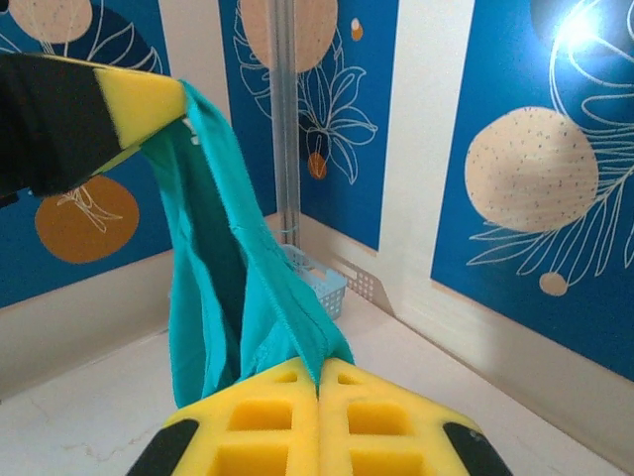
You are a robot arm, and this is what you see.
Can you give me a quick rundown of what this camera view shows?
A teal cloth hangs between a yellow and black gripper at the left and yellow fingers at the bottom of the view. Behind it is a white surface with a light blue basket in the corner, next to a vertical metal post. The walls have blue panels decorated with beige and orange circles and white leaf line art.
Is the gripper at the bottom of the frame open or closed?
It's closed, with the two fingers meeting in the middle.
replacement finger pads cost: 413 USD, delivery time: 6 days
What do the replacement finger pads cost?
413 USD
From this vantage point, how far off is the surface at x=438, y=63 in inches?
22.2 in.
